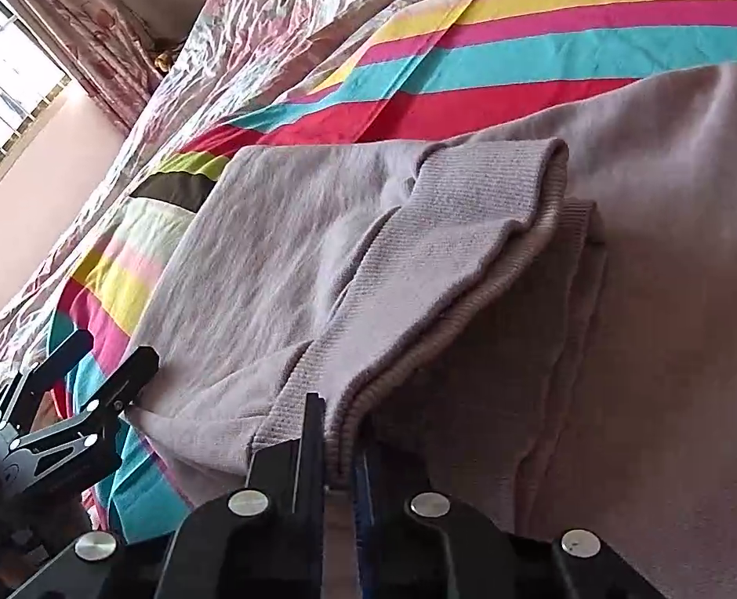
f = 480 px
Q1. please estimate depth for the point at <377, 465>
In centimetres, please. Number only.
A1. 9.2

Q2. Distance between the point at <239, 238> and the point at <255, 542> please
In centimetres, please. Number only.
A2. 20.6

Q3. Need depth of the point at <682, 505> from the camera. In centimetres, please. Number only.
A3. 10.7

